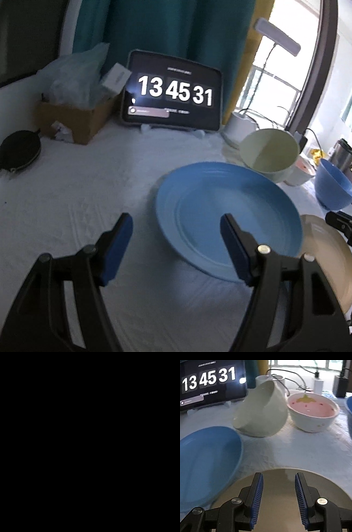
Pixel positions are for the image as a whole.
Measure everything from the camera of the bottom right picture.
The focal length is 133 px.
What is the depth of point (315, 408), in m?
0.321
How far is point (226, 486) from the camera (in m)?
0.154
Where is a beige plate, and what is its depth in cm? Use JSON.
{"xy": [278, 516], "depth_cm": 16.0}
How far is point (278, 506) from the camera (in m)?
0.168
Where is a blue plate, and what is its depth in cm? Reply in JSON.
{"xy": [199, 464], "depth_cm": 21.3}
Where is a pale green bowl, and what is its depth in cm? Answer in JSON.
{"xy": [261, 415], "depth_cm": 20.2}
